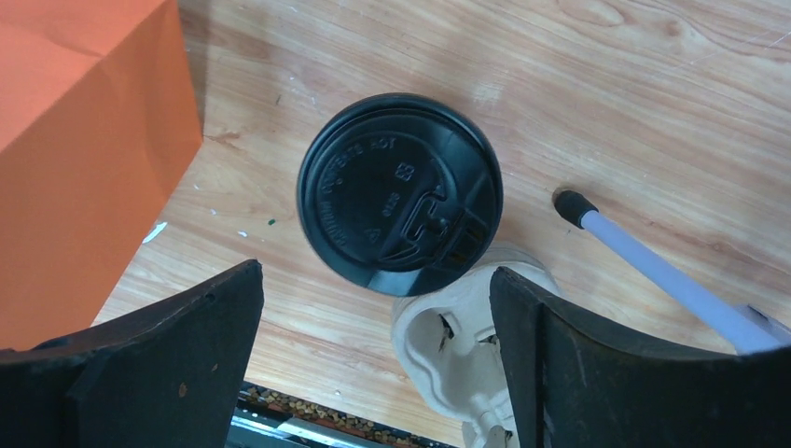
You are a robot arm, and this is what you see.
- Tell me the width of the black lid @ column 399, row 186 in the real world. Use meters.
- About 0.084 meters across.
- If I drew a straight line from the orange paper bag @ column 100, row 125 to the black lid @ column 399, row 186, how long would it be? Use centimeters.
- That's roughly 13.1 centimeters.
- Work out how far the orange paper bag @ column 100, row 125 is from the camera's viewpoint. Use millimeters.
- Somewhere near 169 millimeters.
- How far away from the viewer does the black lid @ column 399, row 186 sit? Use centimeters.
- Maybe 16.4 centimeters.
